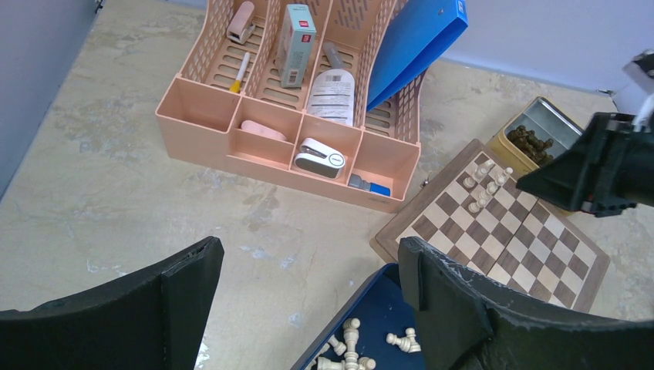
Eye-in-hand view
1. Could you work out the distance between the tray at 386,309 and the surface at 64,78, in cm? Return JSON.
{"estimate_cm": 55.8}
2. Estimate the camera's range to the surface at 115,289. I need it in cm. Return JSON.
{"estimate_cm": 8.4}
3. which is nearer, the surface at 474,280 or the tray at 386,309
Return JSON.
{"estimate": "surface at 474,280"}
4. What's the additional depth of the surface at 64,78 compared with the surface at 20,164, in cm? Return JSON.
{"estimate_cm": 8.1}
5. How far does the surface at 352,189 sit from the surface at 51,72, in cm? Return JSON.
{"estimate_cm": 44.7}
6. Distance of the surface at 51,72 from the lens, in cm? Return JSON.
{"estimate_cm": 45.4}
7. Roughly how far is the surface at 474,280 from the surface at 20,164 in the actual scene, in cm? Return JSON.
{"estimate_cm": 51.7}
